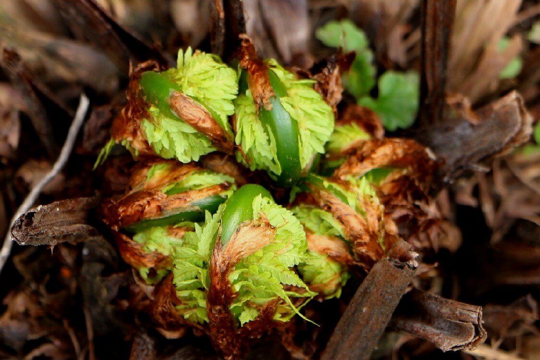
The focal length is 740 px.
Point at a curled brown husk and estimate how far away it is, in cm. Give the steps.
Pixel: (153, 196)
Endpoints: (102, 212), (229, 183)
Apparent span = sqrt((229 - 102)^2 + (212 - 183)^2) = 130 px
True span ≈ 3.6 cm
Distance from the camera = focal length * true span / apparent span = 740 * 3.6 / 130 = 20.5 cm
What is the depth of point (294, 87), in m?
0.208
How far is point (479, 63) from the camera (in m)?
0.276
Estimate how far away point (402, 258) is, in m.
0.195
